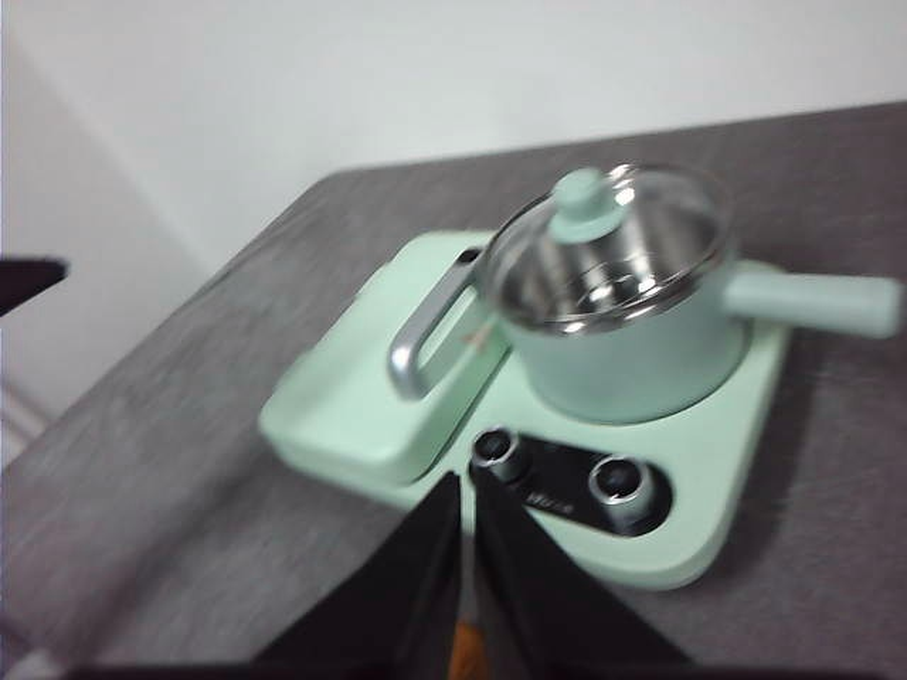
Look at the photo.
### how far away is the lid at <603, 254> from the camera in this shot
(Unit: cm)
42.8 cm

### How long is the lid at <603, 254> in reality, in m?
0.156 m

